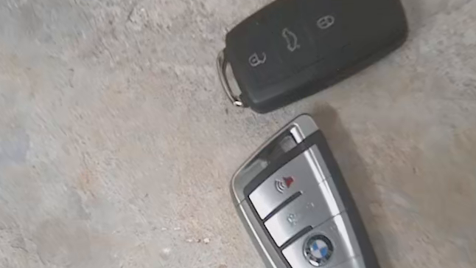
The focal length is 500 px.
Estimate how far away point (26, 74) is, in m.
0.222
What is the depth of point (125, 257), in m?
0.209
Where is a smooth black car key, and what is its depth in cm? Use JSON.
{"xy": [333, 23], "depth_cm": 18.0}
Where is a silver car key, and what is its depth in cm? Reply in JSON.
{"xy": [294, 201], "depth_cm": 18.3}
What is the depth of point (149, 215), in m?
0.208
